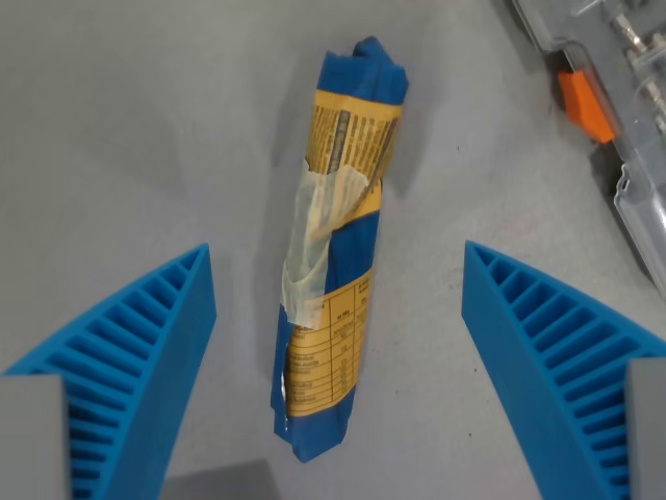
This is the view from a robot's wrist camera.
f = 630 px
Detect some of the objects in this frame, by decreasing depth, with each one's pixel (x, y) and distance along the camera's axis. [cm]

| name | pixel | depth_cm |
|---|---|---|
| orange plastic piece | [582, 106] | 21.0 |
| clear plastic container | [618, 46] | 19.8 |
| blue yellow folded wrapper | [360, 97] | 18.8 |

